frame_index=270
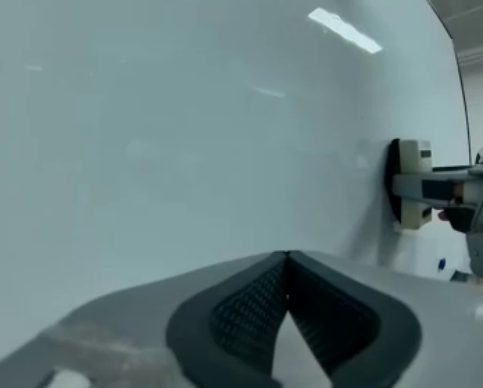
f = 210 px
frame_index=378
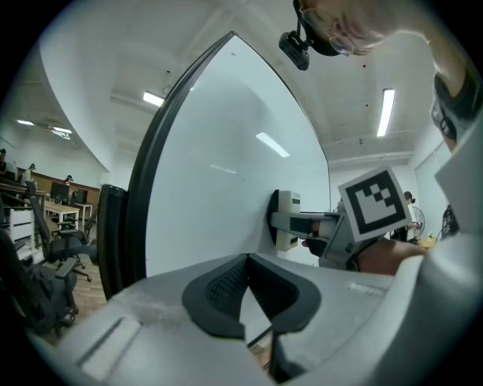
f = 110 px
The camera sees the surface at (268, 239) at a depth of twenty-three centimetres.
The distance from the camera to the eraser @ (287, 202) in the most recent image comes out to twenty-one centimetres.
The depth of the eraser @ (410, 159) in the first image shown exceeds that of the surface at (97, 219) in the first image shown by nine centimetres.
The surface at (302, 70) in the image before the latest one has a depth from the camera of fifteen centimetres.
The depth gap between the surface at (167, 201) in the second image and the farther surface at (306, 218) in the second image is four centimetres.
